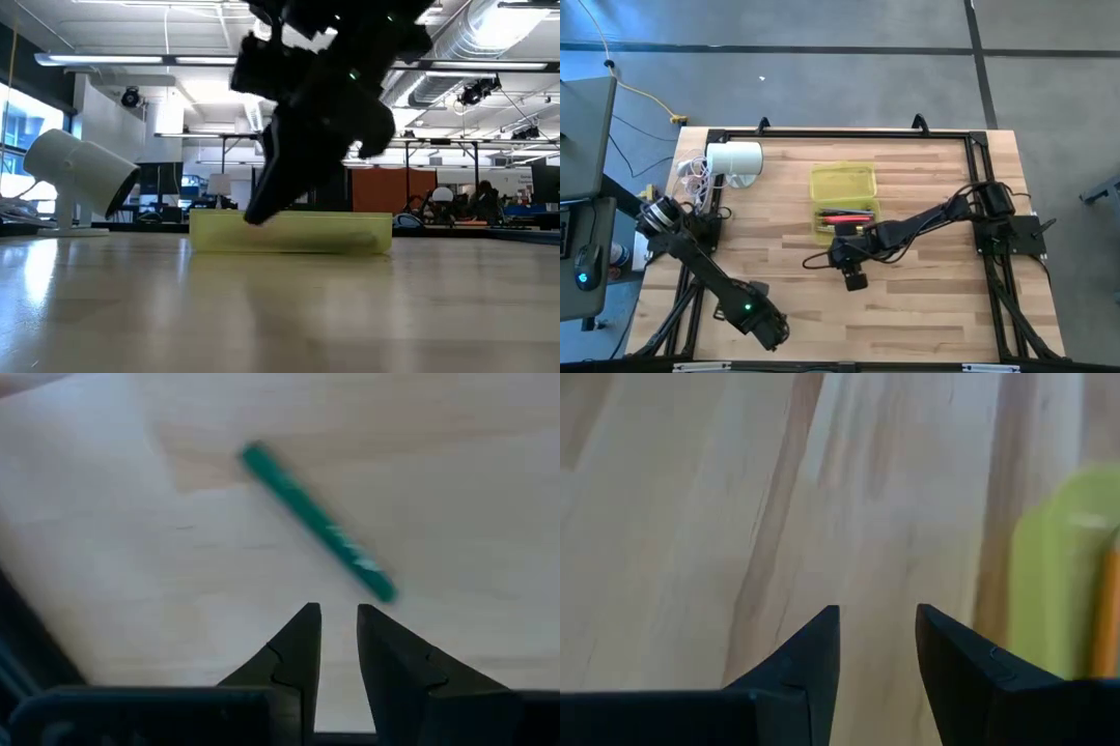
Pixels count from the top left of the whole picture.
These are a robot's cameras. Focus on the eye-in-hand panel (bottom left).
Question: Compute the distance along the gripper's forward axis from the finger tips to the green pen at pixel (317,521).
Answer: Along the tool axis, the green pen at pixel (317,521) sits beyond the tool tip by 19 mm.

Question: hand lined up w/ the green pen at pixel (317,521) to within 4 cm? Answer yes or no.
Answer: yes

